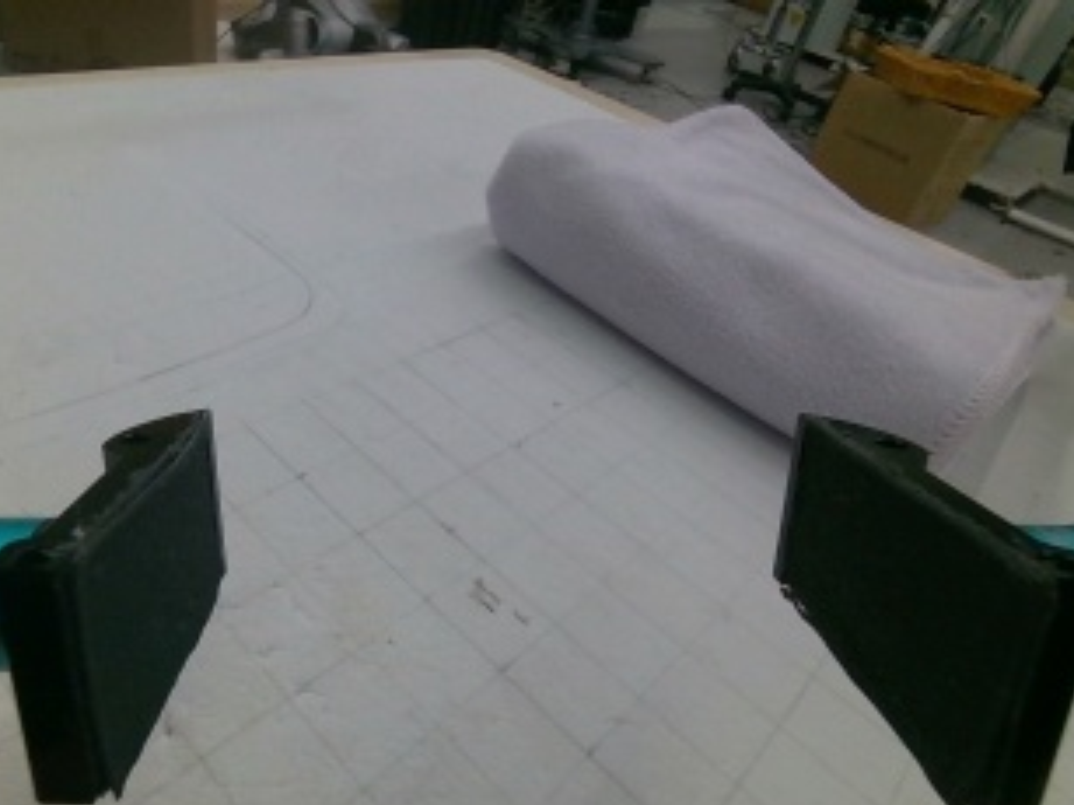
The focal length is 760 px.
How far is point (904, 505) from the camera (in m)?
0.08
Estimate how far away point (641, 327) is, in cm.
26.7
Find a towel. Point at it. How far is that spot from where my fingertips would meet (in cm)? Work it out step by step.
Where the fingertips would meet: pixel (492, 470), depth ≈ 11.4 cm
Towel: pixel (816, 309), depth ≈ 23.2 cm
Ahead = object depth - fingertip depth = 23.2 - 11.4 = 11.8 cm
Right of the fingertips ≈ 11.0 cm
Down from the fingertips ≈ -4.1 cm
Total distance = √(ahead² + right² + down²) = √(11.8² + 11.0² + (-4.1)²) = 16.6 cm
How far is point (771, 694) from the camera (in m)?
0.17
